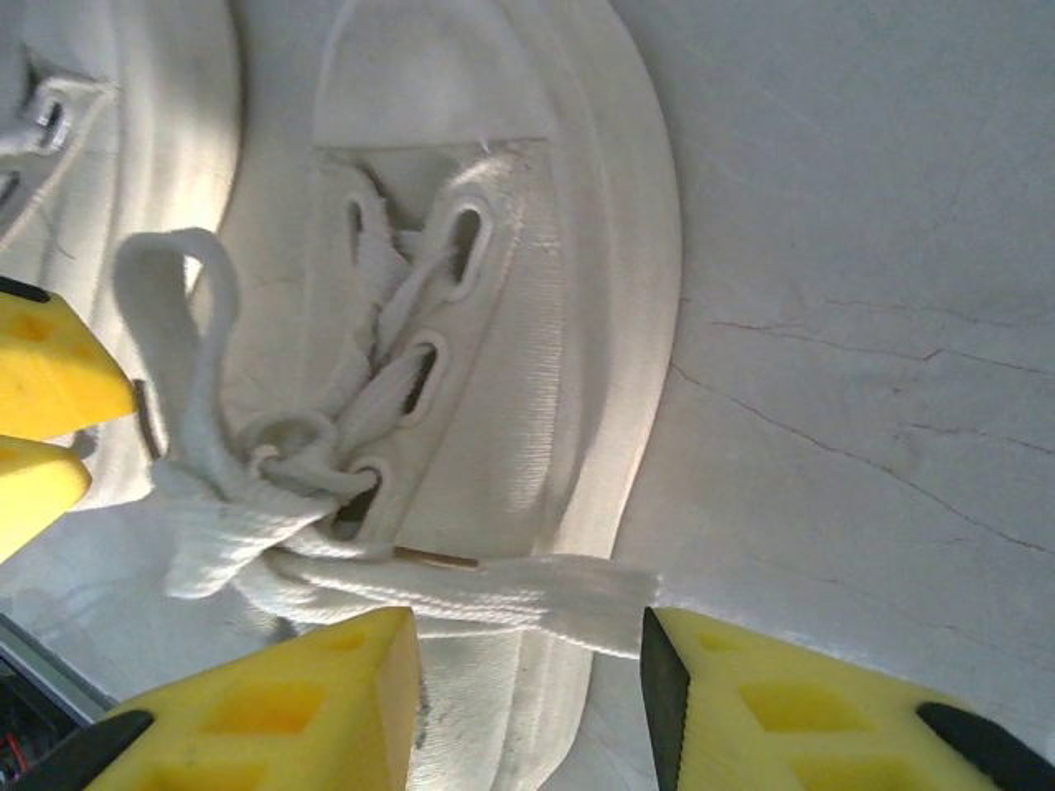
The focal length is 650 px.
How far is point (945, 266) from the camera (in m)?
0.14
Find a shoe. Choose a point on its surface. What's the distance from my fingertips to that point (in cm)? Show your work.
Where the fingertips would meet: pixel (530, 642), depth ≈ 9.3 cm
Shoe: pixel (488, 271), depth ≈ 14.5 cm
Ahead = object depth - fingertip depth = 14.5 - 9.3 = 5.2 cm
Right of the fingertips ≈ -0.8 cm
Down from the fingertips ≈ -6.3 cm
Distance = √(ahead² + right² + down²) = √(5.2² + (-0.8)² + (-6.3)²) = 8.2 cm
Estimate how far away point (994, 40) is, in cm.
13.0
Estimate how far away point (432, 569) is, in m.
0.14
